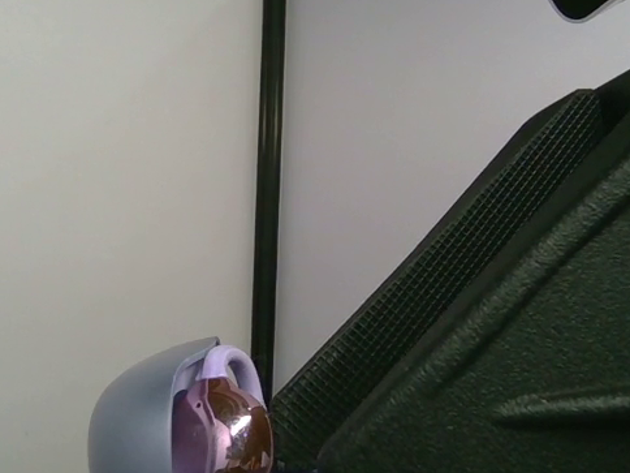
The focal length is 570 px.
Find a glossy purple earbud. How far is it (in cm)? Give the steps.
Pixel: (221, 421)
Edges: (171, 429), (269, 426)
Size in the image = √((269 - 171)² + (429 - 426)²) = 98 px
True size ≈ 1.4 cm
Distance from the camera = focal length · true size / size in the image = 570 · 1.4 / 98 = 8.1 cm
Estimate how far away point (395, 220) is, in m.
0.797
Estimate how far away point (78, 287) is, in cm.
70.9
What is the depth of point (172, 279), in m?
0.820
